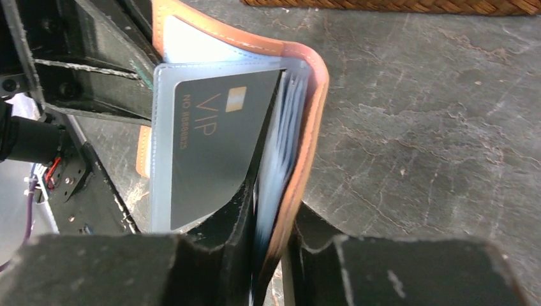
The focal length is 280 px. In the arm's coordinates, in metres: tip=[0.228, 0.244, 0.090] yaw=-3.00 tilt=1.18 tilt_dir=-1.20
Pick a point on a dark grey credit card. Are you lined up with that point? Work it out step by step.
Dark grey credit card: pixel (222, 103)
Where the gripper would land if lowered straight down: (316, 196)
Error right in the image ≈ 0.009 m (measured parallel to the ground, though from here the point appears left of the landing spot)
Error up in the image ≈ 0.025 m
Image right, in the arm's axes = (cos(yaw), sin(yaw)) = (cos(-3.00), sin(-3.00)) = (-0.990, -0.141)
Image up, in the arm's axes = (-sin(yaw), cos(yaw)) = (0.141, -0.990)
Move = error right · image right + error up · image up = 0.009 · (-0.990, -0.141) + 0.025 · (0.141, -0.990) = (-0.005, -0.026) m
Goal = tip + move = (0.228, 0.244) + (-0.005, -0.026) = (0.223, 0.218) m
Length of the move = √((-0.005)² + (-0.026)²) = 0.026 m
Lined up (within 0.02 m)? 0.026 ≥ 0.02, so no
